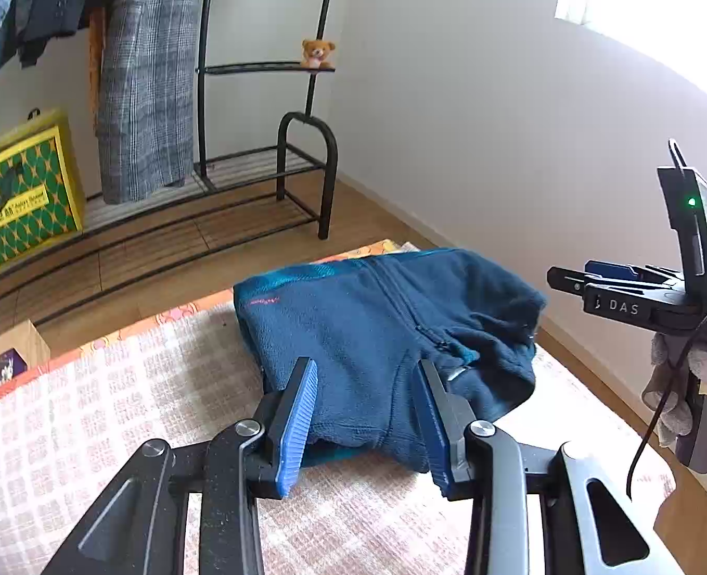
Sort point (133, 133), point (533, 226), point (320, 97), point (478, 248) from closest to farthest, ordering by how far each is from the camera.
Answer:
point (133, 133) → point (533, 226) → point (478, 248) → point (320, 97)

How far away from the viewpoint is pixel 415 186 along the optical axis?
1.16 metres

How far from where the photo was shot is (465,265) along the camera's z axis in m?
0.38

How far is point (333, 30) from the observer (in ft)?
3.58

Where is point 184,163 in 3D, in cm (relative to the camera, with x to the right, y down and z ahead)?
(-39.4, -28.9, 62.8)

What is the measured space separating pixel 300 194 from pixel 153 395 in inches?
41.74

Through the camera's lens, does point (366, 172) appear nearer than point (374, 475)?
No

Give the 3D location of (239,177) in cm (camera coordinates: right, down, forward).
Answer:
(-35.1, -33.7, 89.4)

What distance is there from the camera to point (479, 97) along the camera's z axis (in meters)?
0.82

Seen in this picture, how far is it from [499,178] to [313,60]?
663 mm

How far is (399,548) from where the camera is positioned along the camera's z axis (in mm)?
213

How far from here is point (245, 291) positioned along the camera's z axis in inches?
11.56

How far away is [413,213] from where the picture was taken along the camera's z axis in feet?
3.99

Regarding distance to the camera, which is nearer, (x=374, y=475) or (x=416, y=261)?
(x=374, y=475)

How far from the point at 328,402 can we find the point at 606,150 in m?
0.89

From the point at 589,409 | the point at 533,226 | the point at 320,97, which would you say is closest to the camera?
the point at 589,409

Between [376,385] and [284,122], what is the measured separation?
1.04 meters

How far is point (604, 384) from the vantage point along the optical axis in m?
0.75

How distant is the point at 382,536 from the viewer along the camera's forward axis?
220mm

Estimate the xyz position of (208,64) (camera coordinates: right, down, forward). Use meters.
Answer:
(-0.543, -0.822, 0.877)

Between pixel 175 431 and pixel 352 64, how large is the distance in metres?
1.46

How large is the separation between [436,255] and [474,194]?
0.71m

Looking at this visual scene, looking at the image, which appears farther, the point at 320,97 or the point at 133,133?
the point at 320,97
